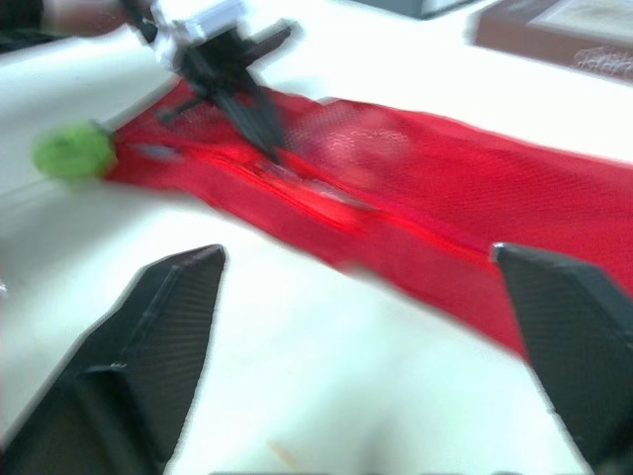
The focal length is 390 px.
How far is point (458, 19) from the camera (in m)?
0.518
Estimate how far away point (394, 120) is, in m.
0.316
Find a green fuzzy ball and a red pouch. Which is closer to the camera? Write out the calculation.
Green fuzzy ball: at (75, 152), depth ≈ 30.6 cm
Red pouch: at (372, 213), depth ≈ 24.9 cm
Compare the depths: 24.9 < 30.6
Closer: red pouch
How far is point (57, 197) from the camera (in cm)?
30.5
